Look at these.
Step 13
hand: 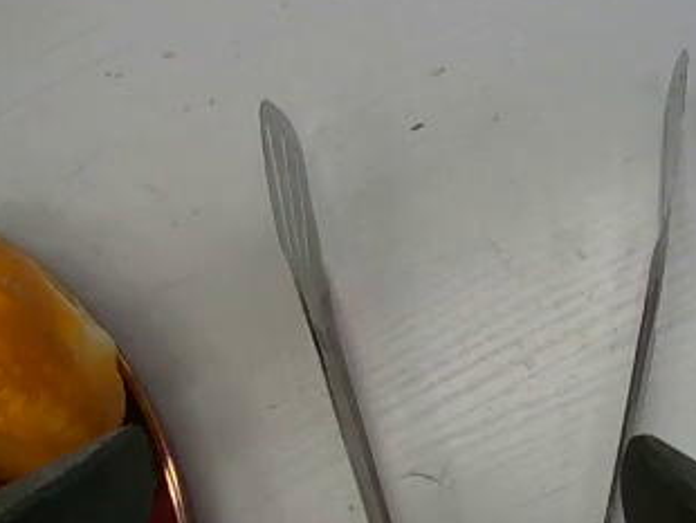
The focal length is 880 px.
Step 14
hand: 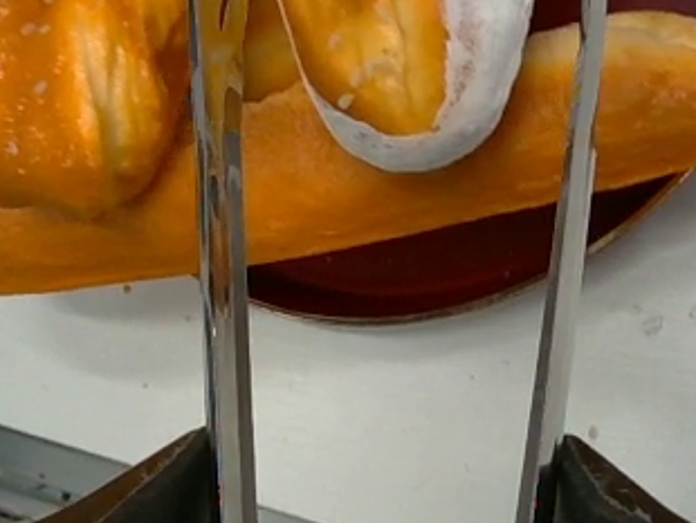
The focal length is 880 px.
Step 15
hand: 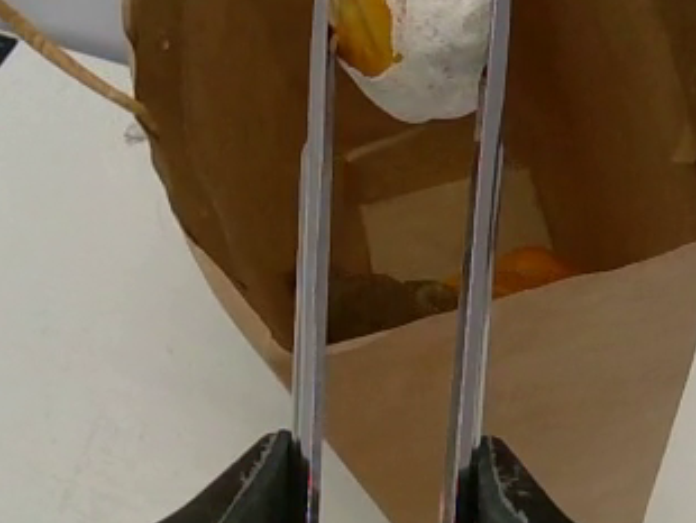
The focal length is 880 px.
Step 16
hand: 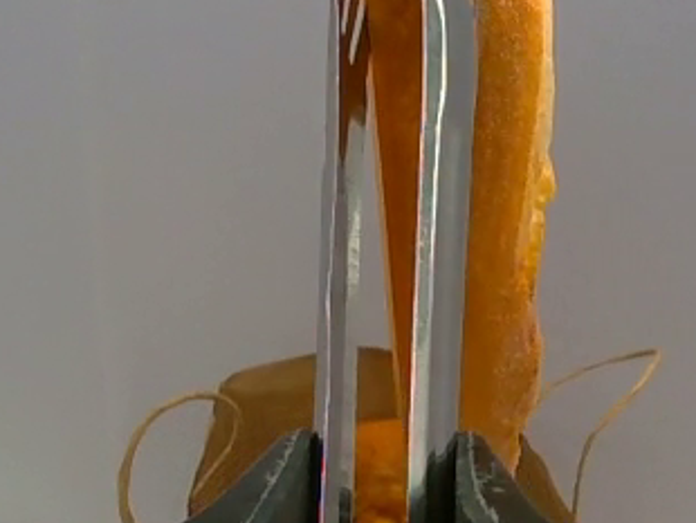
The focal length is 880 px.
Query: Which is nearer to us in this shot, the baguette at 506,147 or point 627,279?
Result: the baguette at 506,147
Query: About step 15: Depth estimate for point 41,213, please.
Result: 0.672 meters
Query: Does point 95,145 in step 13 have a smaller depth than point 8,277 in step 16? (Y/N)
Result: Y
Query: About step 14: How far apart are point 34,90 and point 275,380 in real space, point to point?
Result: 0.149 meters
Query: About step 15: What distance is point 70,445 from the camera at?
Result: 0.569 meters
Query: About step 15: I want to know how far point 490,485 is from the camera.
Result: 0.115 meters
